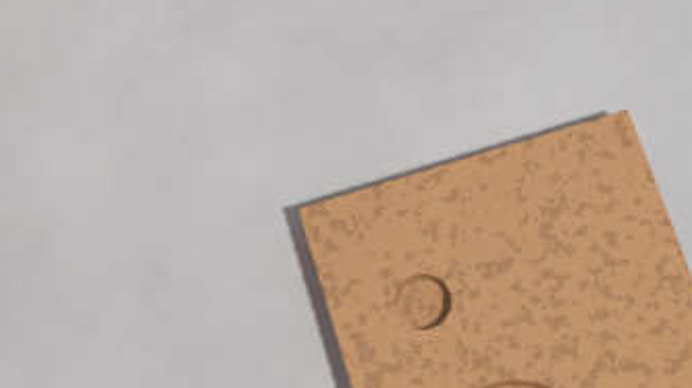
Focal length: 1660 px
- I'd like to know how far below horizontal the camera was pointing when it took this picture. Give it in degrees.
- roughly 71°
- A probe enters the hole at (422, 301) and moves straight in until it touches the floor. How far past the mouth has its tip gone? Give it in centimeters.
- roughly 0.7 cm
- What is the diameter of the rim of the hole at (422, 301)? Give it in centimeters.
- roughly 1.9 cm
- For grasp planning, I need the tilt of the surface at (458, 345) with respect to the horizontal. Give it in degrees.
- roughly 0°
